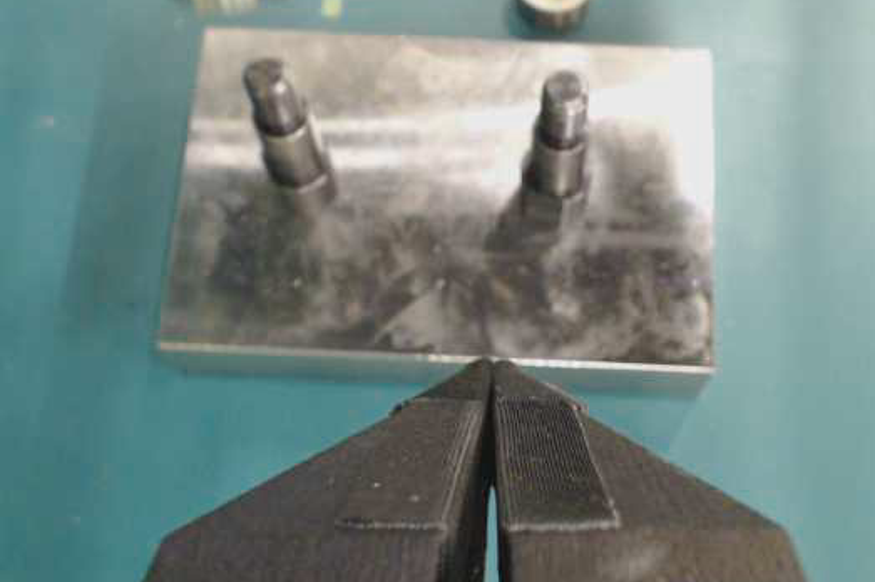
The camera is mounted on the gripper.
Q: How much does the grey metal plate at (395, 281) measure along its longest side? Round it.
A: 0.15 m
